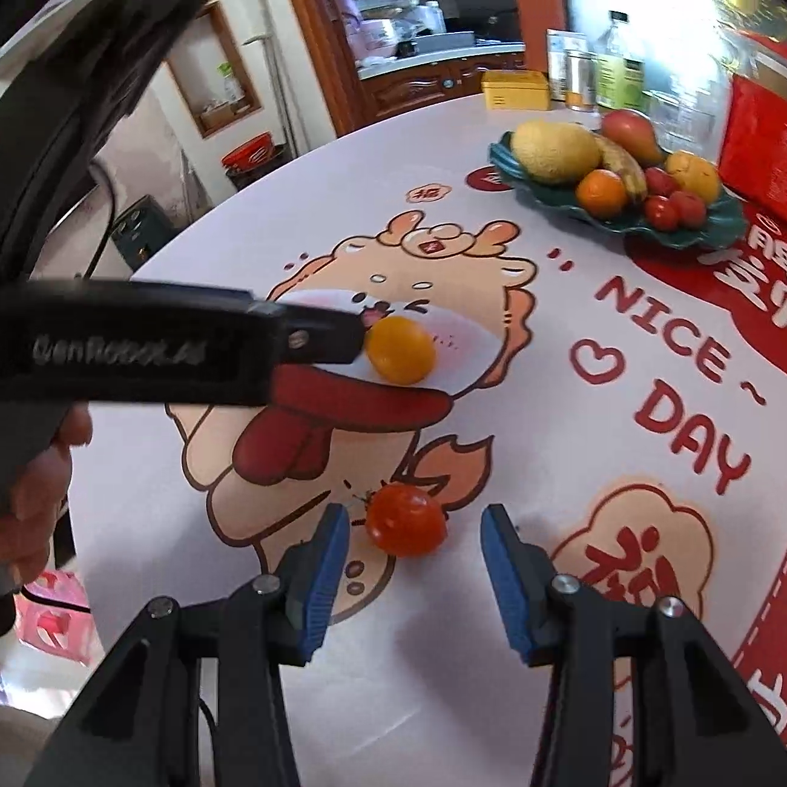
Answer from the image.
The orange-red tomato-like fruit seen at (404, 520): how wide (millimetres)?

29 mm.

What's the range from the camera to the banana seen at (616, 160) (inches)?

8.4 in.

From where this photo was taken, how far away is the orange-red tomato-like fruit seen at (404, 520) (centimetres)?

13.0 cm.

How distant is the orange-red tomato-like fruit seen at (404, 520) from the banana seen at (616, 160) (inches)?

12.2 in.

